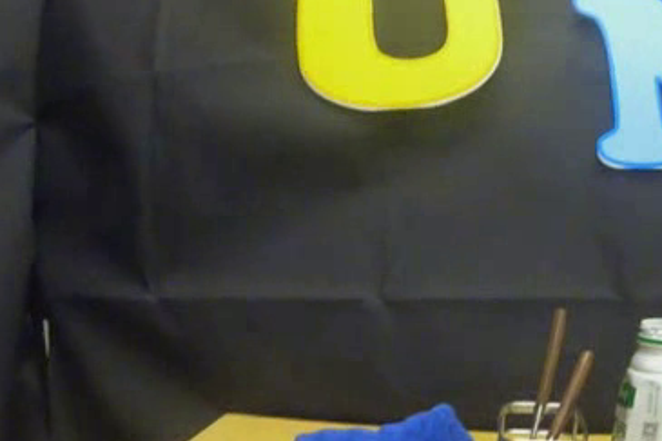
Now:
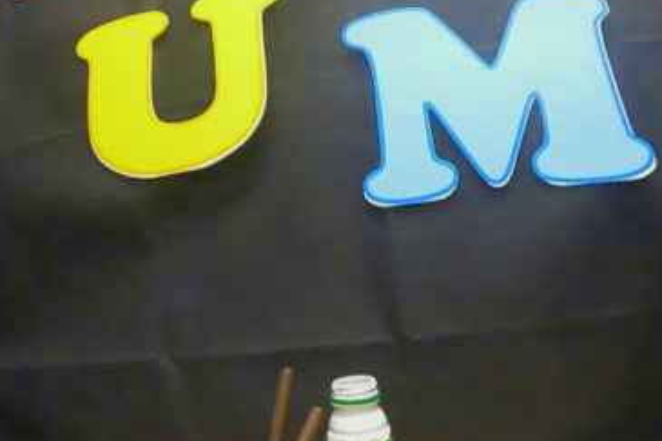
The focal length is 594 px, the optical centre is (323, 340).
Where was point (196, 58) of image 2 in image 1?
[423, 0]
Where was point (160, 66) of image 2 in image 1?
[381, 2]
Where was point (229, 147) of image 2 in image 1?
[463, 89]
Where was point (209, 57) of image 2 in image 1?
[438, 0]
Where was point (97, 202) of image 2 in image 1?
[304, 131]
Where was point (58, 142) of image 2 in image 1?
[258, 67]
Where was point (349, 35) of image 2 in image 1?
[579, 2]
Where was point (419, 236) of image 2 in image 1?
[645, 202]
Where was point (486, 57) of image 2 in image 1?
out of view
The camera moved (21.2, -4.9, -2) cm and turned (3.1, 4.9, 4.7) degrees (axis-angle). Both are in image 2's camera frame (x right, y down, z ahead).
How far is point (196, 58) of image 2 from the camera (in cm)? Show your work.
Same point in image 1: (423, 0)
Lens distortion: too large to triangulate
Depth: about 73.1 cm
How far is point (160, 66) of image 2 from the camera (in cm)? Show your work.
Same point in image 1: (381, 2)
Lens distortion: too large to triangulate
Depth: about 74.4 cm
